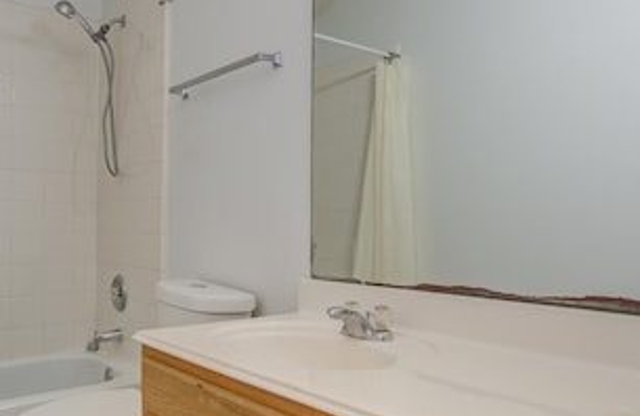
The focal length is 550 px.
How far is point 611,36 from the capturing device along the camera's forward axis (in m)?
1.06

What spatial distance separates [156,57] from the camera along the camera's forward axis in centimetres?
233

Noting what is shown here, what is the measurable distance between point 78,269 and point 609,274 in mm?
2532

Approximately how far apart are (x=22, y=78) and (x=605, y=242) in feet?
8.75

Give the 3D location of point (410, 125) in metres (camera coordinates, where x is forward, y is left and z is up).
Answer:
(1.38, -0.22, 0.20)

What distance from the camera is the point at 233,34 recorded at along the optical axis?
6.32 ft

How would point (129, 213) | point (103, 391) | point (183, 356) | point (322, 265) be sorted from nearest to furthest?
point (183, 356) < point (322, 265) < point (103, 391) < point (129, 213)

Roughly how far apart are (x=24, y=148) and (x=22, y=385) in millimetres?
1162

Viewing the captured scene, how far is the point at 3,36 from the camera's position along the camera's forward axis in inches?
103

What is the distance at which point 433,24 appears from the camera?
4.39 ft

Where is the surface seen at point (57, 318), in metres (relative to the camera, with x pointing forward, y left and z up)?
(2.72, 1.36, -0.57)

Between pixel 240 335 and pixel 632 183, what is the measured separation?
0.87m

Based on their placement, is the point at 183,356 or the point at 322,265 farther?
the point at 322,265

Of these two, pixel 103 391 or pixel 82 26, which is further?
pixel 82 26

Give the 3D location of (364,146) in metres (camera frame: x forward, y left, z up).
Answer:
(1.48, -0.11, 0.16)

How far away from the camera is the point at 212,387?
104 centimetres

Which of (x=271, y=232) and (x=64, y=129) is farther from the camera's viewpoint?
(x=64, y=129)

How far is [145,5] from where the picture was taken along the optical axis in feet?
7.99

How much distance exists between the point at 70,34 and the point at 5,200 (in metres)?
0.92

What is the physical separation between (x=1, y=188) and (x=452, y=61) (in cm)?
226

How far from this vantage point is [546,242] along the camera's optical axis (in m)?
1.12

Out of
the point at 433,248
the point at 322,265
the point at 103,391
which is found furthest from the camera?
the point at 103,391

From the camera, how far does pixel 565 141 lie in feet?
3.65
